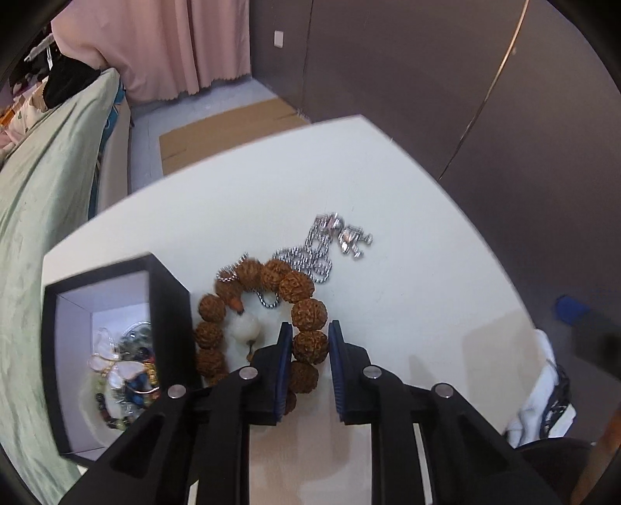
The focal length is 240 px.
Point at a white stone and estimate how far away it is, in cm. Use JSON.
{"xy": [246, 329], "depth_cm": 13.4}
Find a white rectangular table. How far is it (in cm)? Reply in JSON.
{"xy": [240, 218], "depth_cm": 18.1}
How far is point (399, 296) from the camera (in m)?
0.162
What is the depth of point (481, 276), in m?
0.172
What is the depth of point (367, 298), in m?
0.161
